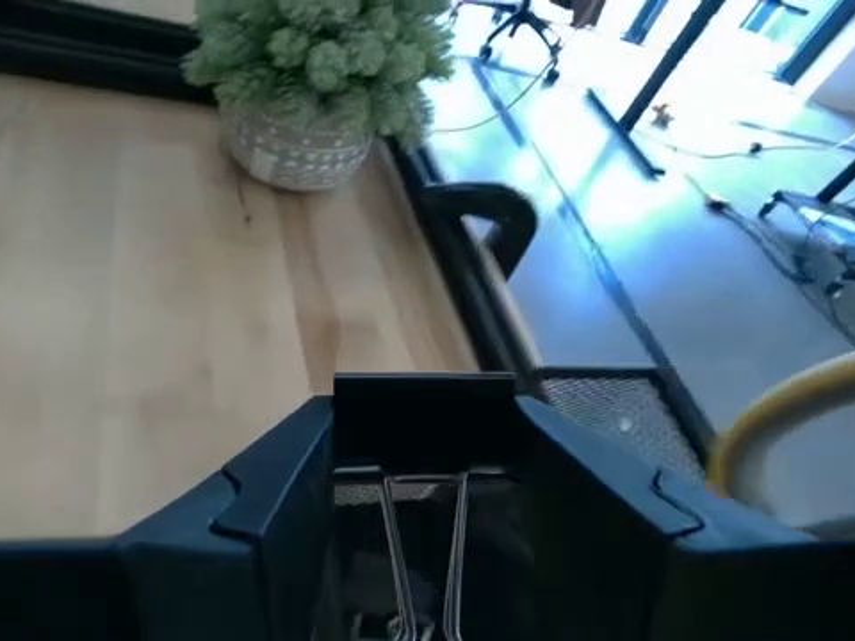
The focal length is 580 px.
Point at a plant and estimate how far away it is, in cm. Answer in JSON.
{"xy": [321, 63], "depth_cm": 27.2}
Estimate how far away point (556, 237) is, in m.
2.076
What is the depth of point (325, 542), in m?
0.092
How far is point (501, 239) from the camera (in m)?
0.377
